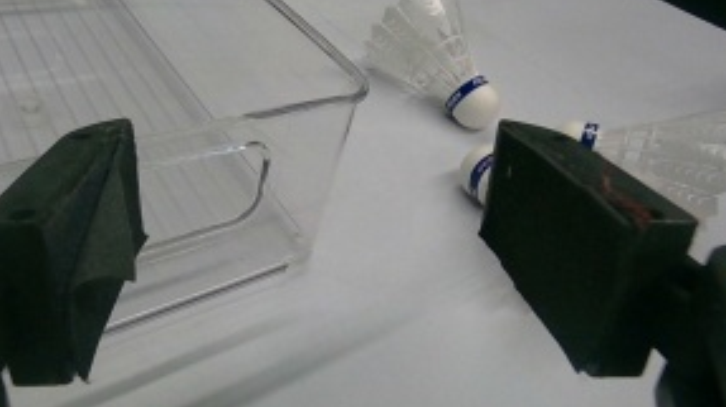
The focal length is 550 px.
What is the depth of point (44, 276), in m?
0.072
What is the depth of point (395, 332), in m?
0.192
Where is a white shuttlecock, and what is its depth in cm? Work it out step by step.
Pixel: (416, 46)
Edges: (400, 0), (450, 116)
Size in the image = sqrt((450 - 400)**2 + (116 - 0)**2) = 126 px
Physical size ~ 6.9 cm
Distance from the camera = focal length * physical size / size in the image = 550 * 6.9 / 126 = 30.1 cm
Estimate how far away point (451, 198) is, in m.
0.257
